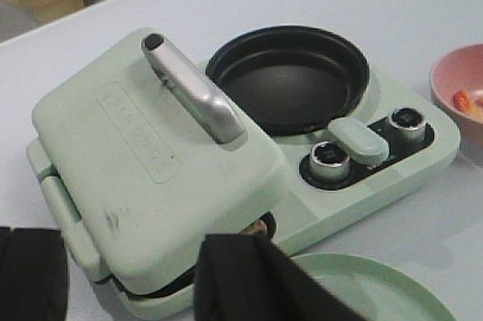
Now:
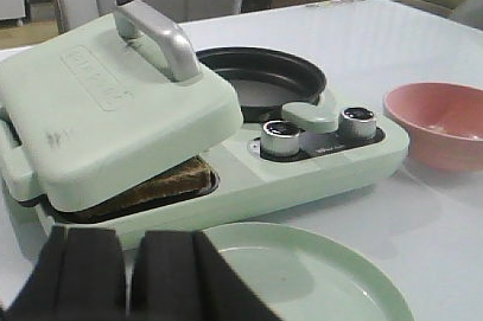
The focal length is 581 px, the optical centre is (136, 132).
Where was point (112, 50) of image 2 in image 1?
[147, 91]
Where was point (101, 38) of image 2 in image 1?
[133, 72]
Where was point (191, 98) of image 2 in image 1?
[239, 167]
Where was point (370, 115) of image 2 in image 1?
[419, 119]
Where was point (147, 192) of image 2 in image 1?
hidden
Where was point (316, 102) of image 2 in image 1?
[360, 99]
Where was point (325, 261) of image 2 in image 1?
[385, 285]
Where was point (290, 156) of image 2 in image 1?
[341, 181]
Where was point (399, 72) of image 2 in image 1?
[442, 2]
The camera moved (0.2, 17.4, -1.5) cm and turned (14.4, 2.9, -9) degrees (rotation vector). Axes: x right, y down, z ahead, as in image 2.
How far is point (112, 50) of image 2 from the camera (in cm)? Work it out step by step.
Match in image 1: (147, 91)
Lens distortion: small
With the camera's turn undone = (147, 91) rotated by (-14.4, -2.9, 9) degrees = (112, 238)
Shift in y = 238 - 50 = 188 px
Pixels from centre = 238 - 132 = 106 px
Depth = (focal length * move down - pixels from centre * move ahead) / shift = (581 * 17.4 - 106 * (-1.5)) / 188 = (10109.4 - (-159)) / 188 = 10268.4 / 188 = 54.6 cm
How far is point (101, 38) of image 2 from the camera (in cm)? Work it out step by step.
Match in image 1: (133, 72)
Lens distortion: small
With the camera's turn undone = (133, 72) rotated by (-14.4, -2.9, 9) degrees = (101, 216)
Shift in y = 216 - 38 = 178 px
Pixels from centre = 216 - 132 = 84 px
Depth = (focal length * move down - pixels from centre * move ahead) / shift = (581 * 17.4 - 84 * (-1.5)) / 178 = (10109.4 - (-126)) / 178 = 10235.4 / 178 = 57.5 cm
